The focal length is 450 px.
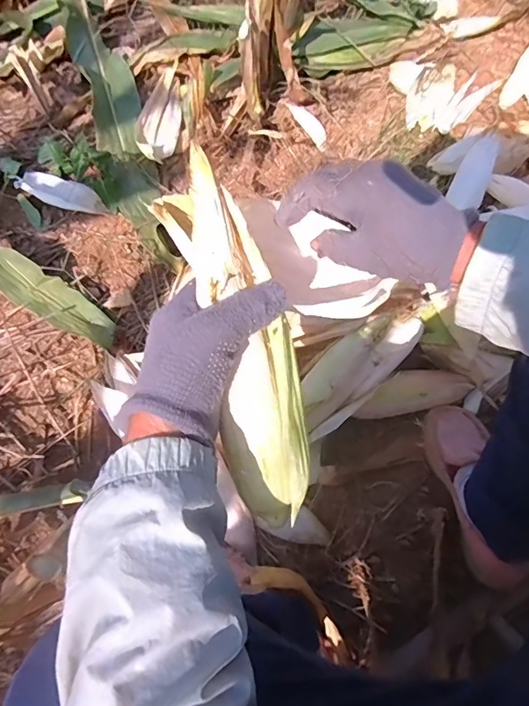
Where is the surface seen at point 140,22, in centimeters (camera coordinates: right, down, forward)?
(-27.8, -73.9, 101.0)

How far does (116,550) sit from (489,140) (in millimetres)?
784

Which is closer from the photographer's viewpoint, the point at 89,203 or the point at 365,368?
the point at 365,368

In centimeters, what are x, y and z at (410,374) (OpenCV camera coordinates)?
(21.6, 3.2, 66.7)

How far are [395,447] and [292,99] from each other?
2.285ft

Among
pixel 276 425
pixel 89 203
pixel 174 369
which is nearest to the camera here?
pixel 174 369

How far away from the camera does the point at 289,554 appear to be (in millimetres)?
634

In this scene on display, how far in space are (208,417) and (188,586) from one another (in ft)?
0.281

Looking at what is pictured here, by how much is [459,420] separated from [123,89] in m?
0.876

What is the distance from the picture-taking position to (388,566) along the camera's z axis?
613 millimetres

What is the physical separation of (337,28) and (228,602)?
1094mm

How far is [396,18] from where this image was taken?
0.980 metres

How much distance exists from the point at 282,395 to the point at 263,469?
4.7 centimetres

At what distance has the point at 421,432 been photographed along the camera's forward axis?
688 millimetres

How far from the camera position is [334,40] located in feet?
3.051

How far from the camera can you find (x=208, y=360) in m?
0.243

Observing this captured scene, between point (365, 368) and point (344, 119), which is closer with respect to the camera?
point (365, 368)

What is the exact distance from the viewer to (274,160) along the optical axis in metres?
0.874

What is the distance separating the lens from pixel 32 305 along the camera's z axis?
2.428 ft

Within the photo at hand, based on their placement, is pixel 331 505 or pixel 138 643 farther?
pixel 331 505

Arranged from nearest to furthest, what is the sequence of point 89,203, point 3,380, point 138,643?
1. point 138,643
2. point 3,380
3. point 89,203

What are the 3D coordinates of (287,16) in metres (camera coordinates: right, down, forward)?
(0.044, -0.642, 0.862)

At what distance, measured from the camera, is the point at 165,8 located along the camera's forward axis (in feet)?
2.963
